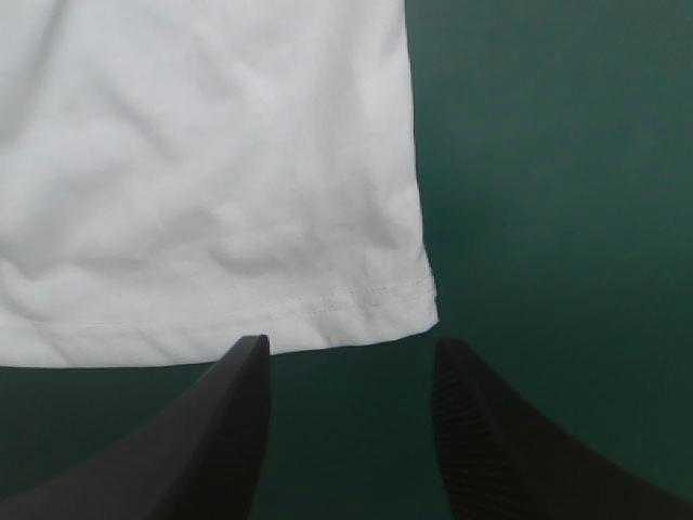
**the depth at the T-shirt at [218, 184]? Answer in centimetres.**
20.6

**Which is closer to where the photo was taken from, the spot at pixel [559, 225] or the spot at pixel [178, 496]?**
spot at pixel [178, 496]

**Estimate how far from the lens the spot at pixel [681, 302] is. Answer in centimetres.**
20.7

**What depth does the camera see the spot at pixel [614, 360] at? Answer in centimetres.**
21.4

